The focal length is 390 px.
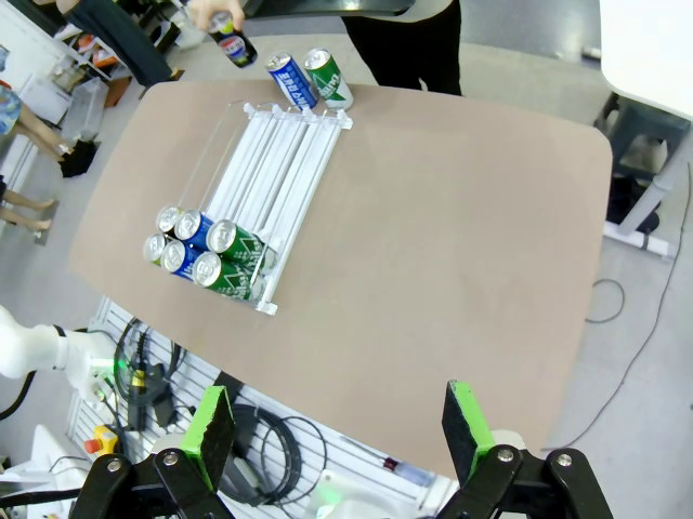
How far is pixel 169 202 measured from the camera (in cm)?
80.6

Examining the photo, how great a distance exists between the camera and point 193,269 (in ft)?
1.778

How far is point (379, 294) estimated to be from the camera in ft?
1.951

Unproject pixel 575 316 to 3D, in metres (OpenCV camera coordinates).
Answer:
(0.322, 0.068, 0.490)

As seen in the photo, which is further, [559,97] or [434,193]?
[559,97]

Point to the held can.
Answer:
(233,41)

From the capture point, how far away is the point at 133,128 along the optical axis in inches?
37.65

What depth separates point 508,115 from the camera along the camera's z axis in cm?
60.0

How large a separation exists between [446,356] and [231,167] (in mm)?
545

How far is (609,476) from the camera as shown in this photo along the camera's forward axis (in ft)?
3.560

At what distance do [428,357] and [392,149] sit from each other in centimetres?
35.0

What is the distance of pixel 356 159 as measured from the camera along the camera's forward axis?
2.202 feet

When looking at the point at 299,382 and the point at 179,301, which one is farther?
the point at 179,301

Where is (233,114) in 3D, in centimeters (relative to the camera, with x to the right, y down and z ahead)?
(-25.5, -34.5, 81.1)

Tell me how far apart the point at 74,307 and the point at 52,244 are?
0.732 m

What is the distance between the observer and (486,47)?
1.671 meters

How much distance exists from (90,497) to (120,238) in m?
0.917

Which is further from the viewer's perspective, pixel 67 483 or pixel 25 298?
pixel 25 298
